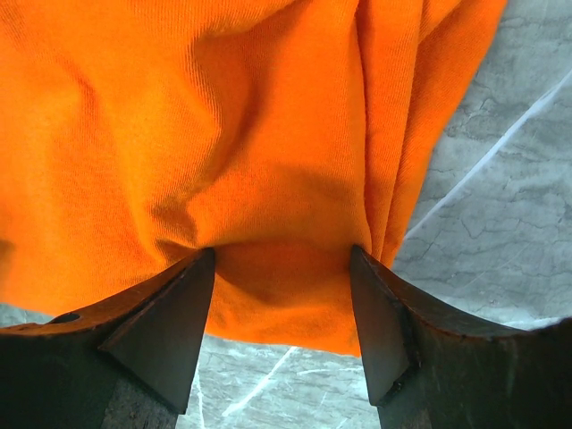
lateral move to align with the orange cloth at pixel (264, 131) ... 4 millimeters to the left
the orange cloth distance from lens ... 122 millimeters
